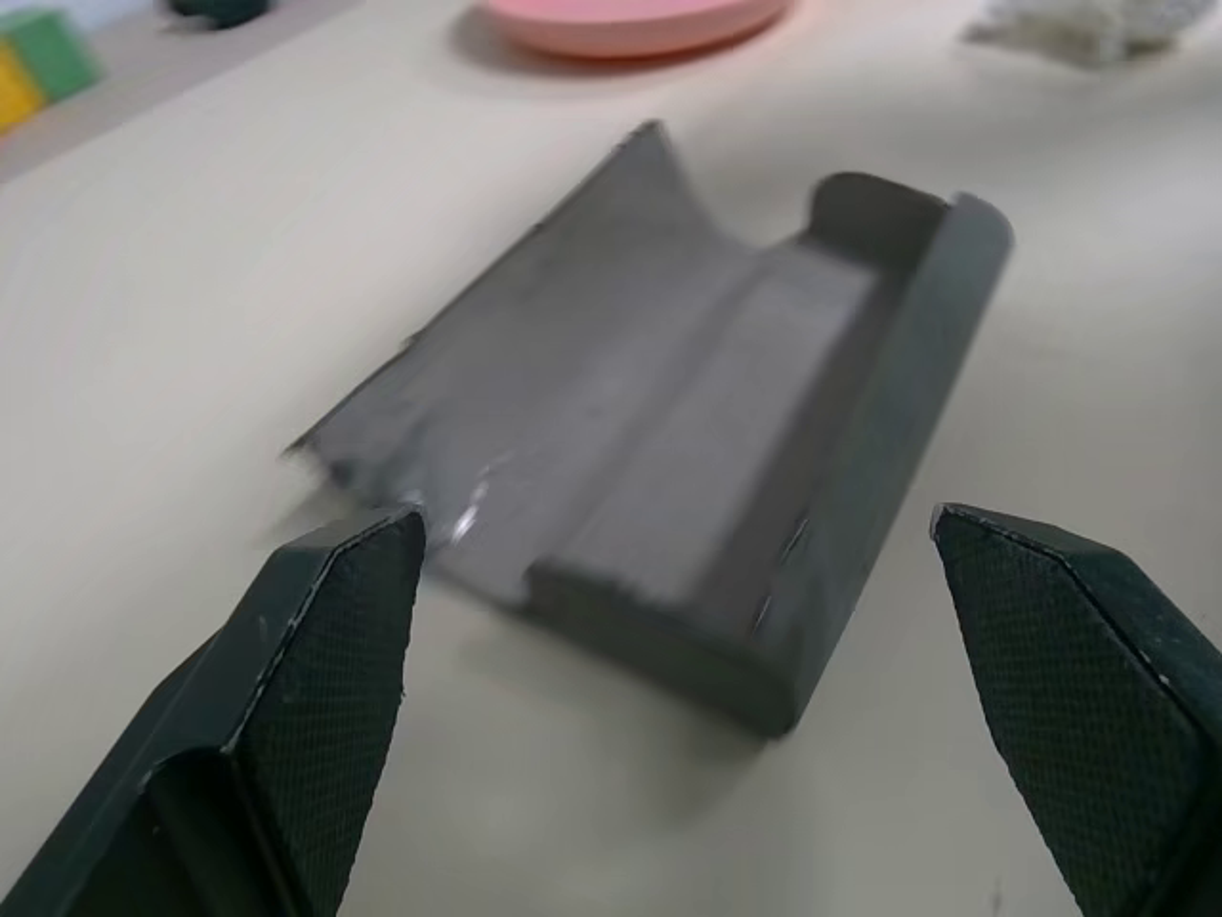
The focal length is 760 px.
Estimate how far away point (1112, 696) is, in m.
0.066
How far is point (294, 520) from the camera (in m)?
0.190
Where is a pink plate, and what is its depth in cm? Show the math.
Location: (558, 27)
Endpoints: (503, 29), (758, 29)
Apparent size = 758 - 503 = 255 px
Real size ≈ 12.7 cm
Distance = focal length * real size / apparent size = 760 * 12.7 / 255 = 37.9 cm
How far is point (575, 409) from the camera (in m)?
0.207
